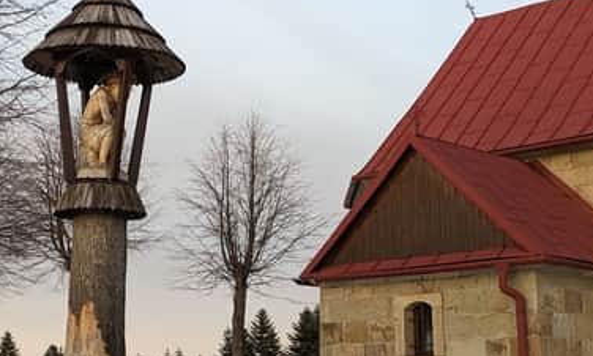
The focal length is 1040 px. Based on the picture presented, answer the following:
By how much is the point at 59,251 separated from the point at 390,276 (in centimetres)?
1813

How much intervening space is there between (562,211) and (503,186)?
108cm

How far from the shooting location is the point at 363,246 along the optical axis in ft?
53.1

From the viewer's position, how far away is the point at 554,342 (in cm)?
1417

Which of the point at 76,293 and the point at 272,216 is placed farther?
the point at 272,216

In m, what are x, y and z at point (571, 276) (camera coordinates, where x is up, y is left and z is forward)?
(-1.40, -3.93, 14.78)

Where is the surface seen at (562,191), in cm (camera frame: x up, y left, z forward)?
(-22, -444, 1726)

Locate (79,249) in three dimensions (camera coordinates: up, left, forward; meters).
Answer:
(-0.73, 2.22, 10.82)

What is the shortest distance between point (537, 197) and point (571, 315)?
224 cm

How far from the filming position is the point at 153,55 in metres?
11.4

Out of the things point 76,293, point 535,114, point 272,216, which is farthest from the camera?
point 272,216

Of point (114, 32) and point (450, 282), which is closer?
point (114, 32)

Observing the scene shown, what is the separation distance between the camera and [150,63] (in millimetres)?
11557

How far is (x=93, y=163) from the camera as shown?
36.6 feet

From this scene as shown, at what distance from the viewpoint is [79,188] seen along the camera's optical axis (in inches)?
426

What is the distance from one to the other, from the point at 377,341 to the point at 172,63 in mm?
6165

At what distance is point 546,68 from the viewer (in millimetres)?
19336

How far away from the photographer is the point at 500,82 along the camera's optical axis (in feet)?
65.2

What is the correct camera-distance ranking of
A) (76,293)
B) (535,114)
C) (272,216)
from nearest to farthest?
(76,293)
(535,114)
(272,216)

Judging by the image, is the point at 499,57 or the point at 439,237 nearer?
the point at 439,237

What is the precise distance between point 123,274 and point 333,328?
20.0 feet

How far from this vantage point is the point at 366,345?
15927 millimetres

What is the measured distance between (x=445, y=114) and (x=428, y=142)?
438 cm
